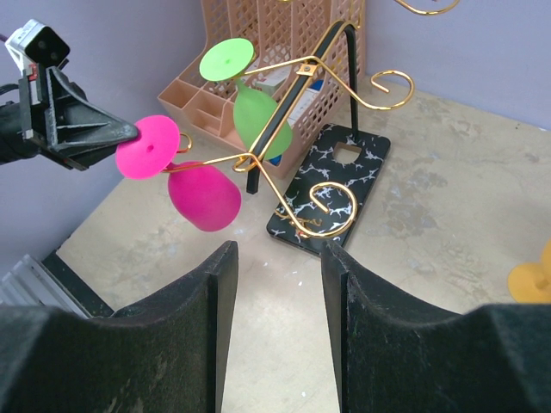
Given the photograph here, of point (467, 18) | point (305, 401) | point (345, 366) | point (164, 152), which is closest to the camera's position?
point (345, 366)

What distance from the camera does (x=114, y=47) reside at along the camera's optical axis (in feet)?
2.182

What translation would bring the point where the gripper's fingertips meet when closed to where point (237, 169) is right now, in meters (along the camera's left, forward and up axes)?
(0.043, 0.190, 0.057)

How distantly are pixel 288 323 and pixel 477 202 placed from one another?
0.374m

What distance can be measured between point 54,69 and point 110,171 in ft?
1.488

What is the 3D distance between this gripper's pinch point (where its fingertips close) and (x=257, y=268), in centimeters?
45.7

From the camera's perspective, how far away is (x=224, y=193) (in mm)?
439

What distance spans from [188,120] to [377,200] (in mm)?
428

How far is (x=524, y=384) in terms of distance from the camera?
30 mm

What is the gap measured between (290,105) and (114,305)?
1.645 ft

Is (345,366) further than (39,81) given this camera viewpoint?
No

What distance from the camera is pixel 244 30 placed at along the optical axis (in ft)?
2.469

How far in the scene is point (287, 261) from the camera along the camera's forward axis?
1.936 feet

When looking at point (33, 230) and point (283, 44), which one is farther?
point (283, 44)

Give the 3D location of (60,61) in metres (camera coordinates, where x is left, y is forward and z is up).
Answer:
(0.262, 0.397, 0.178)

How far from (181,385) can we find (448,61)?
71.3cm

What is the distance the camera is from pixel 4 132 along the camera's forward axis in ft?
1.137

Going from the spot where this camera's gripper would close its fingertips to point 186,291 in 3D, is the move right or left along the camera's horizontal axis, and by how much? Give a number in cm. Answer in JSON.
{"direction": "left", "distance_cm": 2.4}

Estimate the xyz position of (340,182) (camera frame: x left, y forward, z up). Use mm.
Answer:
(-108, 616, 51)

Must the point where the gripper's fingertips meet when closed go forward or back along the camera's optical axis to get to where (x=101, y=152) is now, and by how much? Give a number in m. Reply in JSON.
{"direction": "forward", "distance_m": 0.218}

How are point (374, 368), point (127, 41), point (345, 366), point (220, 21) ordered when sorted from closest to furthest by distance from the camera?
point (374, 368) → point (345, 366) → point (127, 41) → point (220, 21)

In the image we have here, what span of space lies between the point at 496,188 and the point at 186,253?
564mm

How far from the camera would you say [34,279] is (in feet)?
2.253

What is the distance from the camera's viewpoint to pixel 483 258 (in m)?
0.523

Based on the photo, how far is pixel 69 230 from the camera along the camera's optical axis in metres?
0.762

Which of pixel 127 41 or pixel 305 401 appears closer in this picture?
pixel 305 401

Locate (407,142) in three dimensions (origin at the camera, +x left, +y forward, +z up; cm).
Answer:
(-24.3, 64.8, 13.2)
